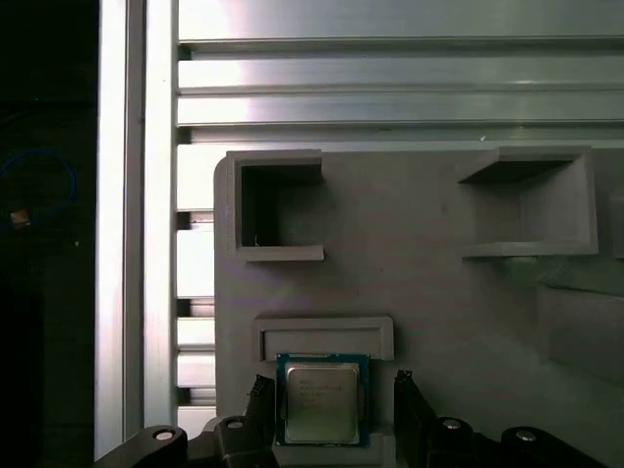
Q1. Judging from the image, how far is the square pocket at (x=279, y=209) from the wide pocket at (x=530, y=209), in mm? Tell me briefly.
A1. Looks like 107 millimeters.

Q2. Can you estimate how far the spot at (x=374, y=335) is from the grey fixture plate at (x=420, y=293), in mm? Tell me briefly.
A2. Best guess: 29 millimeters.

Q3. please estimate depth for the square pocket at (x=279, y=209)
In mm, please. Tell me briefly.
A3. That's 173 millimeters.

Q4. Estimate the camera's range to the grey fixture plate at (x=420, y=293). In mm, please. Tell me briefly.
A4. The grey fixture plate at (x=420, y=293) sits about 170 millimeters away.

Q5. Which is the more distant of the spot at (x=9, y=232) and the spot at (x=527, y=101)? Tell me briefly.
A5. The spot at (x=9, y=232), by depth.

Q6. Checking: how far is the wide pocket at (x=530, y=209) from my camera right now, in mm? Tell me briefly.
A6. The depth is 162 millimeters.

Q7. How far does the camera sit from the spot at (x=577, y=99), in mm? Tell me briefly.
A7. Approximately 181 millimeters.

